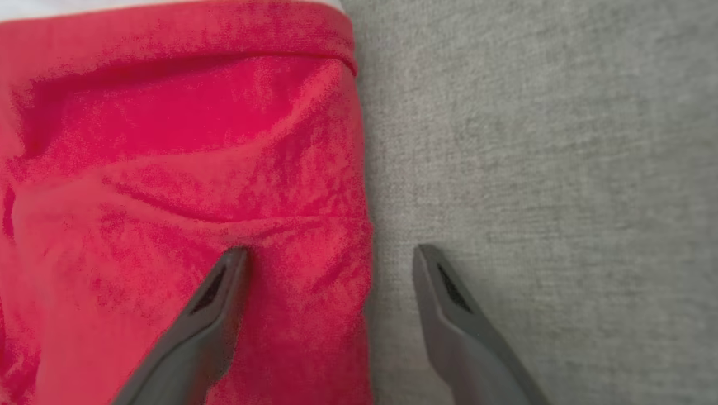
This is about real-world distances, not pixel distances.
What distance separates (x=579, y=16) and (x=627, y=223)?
0.159ft

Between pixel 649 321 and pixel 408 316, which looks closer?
pixel 649 321

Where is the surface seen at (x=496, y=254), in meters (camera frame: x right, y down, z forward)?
(0.032, 0.012, 0.098)

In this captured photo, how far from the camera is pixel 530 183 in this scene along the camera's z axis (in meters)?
0.10

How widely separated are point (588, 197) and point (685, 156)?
0.02 metres

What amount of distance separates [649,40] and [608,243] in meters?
0.04

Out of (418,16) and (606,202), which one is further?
(418,16)

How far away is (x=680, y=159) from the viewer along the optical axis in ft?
0.26

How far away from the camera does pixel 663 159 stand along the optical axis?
82 mm

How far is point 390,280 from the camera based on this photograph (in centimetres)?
11.4

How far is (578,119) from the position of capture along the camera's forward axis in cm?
9.3

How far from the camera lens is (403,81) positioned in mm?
124

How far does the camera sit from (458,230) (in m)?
0.10

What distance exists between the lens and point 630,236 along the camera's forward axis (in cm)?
8.3

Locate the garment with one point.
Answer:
(143, 164)

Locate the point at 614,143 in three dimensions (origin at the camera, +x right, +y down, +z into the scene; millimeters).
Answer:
(52, -12, 87)

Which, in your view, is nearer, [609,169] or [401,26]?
[609,169]

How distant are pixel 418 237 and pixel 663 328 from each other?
0.06 meters
